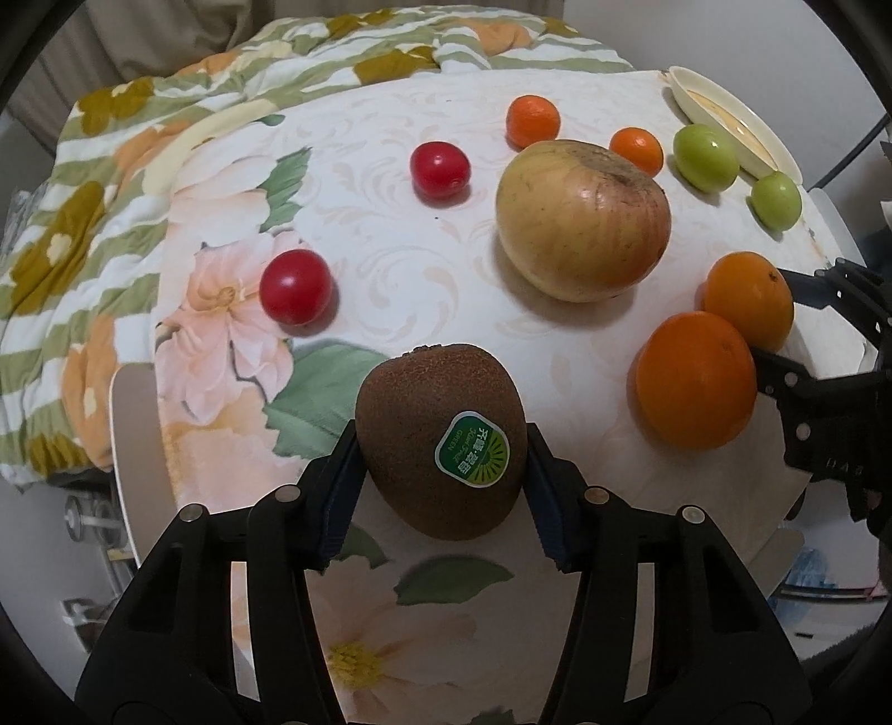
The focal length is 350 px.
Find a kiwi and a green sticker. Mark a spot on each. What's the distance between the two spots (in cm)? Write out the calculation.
Kiwi: pixel (441, 421), depth ≈ 8.6 cm
Green sticker: pixel (472, 452), depth ≈ 8.4 cm
Difference across the image ≈ 1.1 cm
Depth difference = 8.6 - 8.4 = 0.2 cm
Distance = √(difference across the image² + depth difference²) = √(1.1² + 0.2²) = 1.1 cm
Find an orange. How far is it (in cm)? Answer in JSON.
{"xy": [695, 371], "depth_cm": 9.8}
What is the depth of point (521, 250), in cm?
11.7
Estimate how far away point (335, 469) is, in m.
0.084
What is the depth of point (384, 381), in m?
0.095
